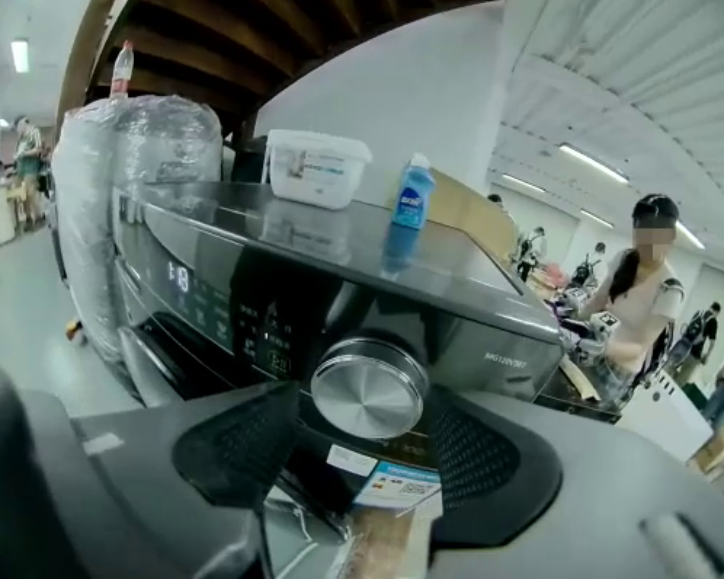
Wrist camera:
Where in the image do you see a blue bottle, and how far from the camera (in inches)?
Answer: (412, 195), 12.4in
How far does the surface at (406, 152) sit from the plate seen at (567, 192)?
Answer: Plate not found
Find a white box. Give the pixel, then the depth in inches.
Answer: (316, 163), 11.5in
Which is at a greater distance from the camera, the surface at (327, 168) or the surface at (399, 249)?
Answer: The surface at (327, 168)
